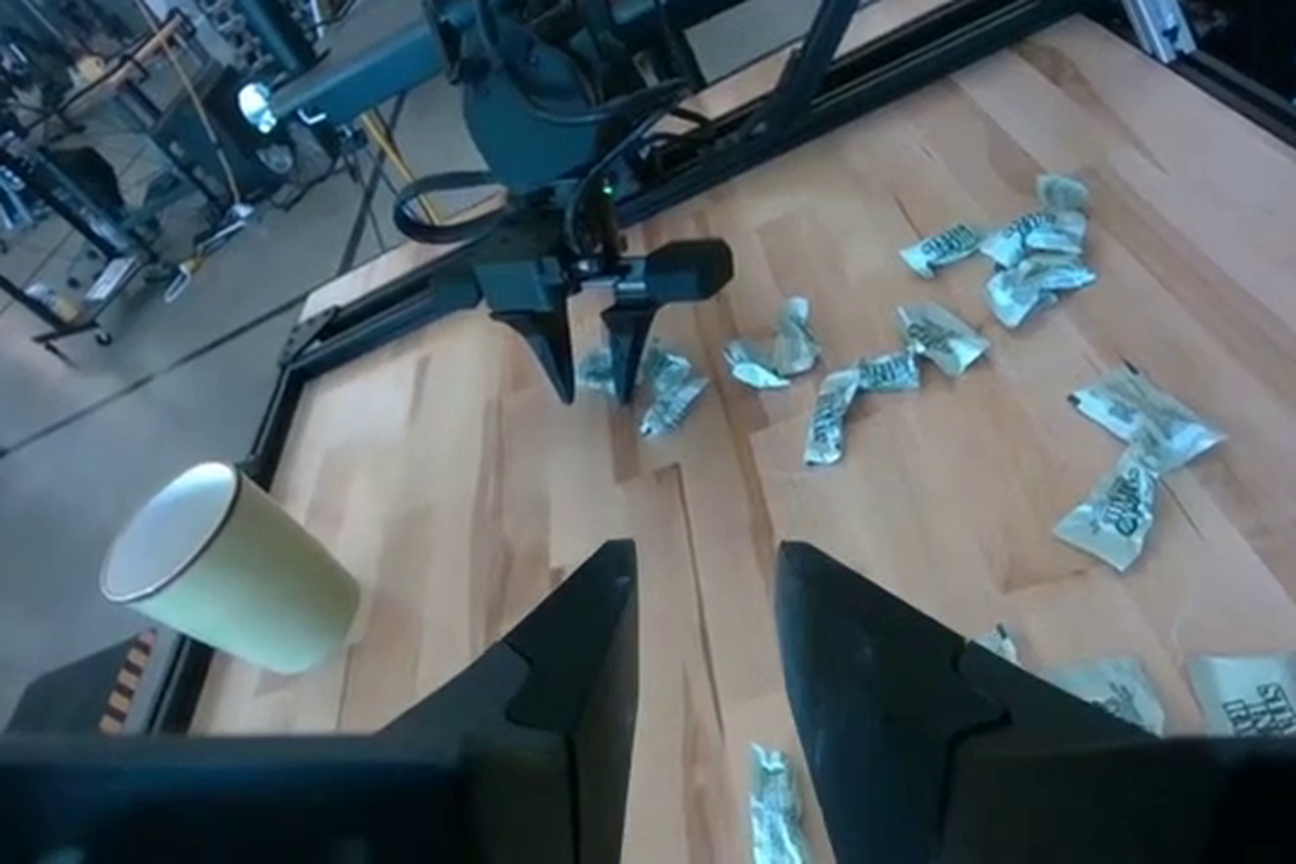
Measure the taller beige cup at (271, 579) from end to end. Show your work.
Physical size ≈ 13.6 cm
Opposite edges: (135, 516), (351, 616)
Size in pixels = √((351 − 135)² + (616 − 516)²) = 238 px
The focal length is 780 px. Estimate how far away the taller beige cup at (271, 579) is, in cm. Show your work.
Distance from the camera = focal length × physical size / size in pixels = 780 × 13.6 / 238 = 44.6 cm
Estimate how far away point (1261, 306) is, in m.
0.355
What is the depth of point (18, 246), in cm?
387.3
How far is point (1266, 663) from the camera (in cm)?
26.7
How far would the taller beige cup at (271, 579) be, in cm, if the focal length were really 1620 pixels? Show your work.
Distance from the camera = focal length × physical size / size in pixels = 1620 × 13.6 / 238 = 92.6 cm
